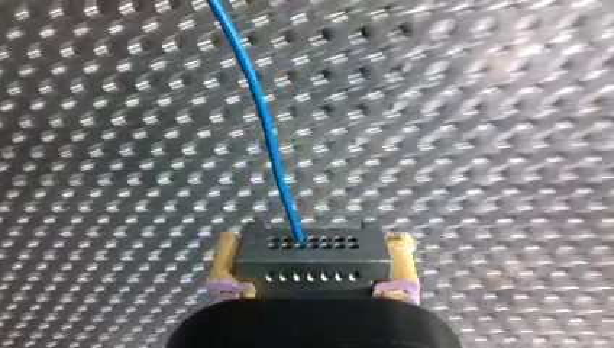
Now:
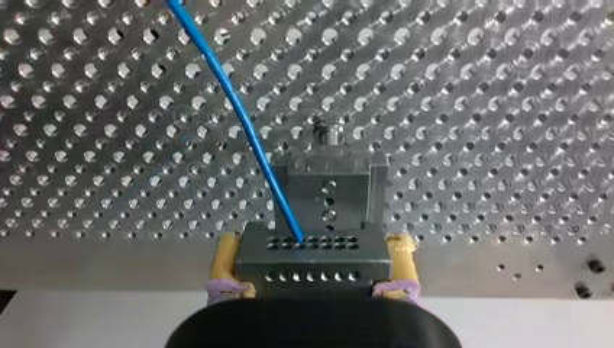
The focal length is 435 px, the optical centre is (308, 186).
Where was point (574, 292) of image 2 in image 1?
out of view
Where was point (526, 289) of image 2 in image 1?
out of view
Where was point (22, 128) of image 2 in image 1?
out of view
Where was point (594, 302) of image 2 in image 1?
out of view
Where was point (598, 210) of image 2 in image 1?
out of view
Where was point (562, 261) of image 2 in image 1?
out of view
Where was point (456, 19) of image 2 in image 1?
out of view
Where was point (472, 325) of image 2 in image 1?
out of view
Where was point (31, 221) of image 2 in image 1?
out of view
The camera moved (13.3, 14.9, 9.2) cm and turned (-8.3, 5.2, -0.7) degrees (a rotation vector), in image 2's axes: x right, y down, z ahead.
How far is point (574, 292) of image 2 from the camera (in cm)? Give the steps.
Match in image 1: out of view, so can't triangulate
Depth by eye ≈ 36.5 cm
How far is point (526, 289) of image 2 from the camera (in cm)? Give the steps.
Match in image 1: out of view, so can't triangulate
Depth by eye ≈ 36.4 cm
